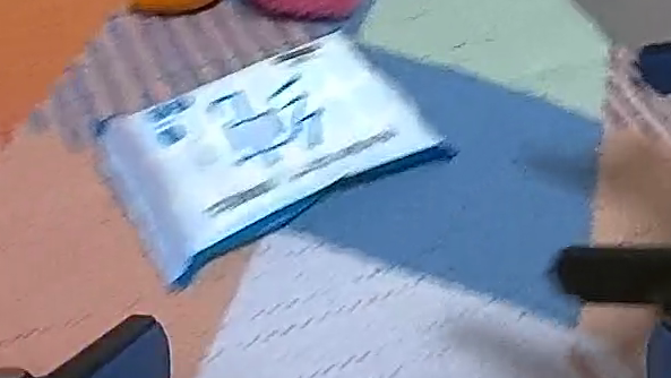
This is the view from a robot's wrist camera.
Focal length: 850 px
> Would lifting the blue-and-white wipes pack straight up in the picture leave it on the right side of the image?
No
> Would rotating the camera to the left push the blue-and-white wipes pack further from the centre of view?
No
